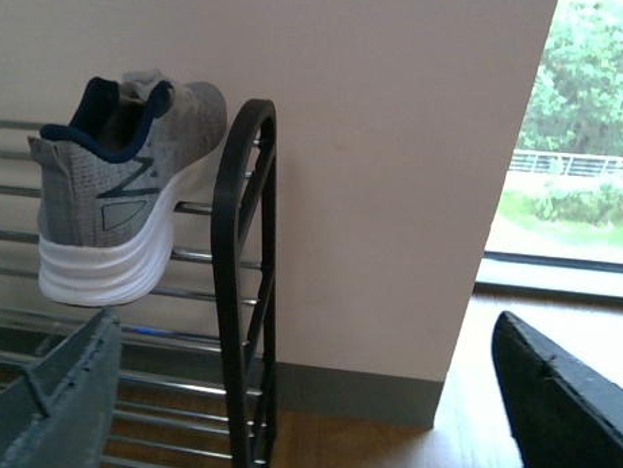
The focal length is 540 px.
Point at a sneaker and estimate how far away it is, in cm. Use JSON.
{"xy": [141, 138], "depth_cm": 33.9}
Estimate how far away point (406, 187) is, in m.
0.564
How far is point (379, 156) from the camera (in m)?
0.545
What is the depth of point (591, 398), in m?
0.075
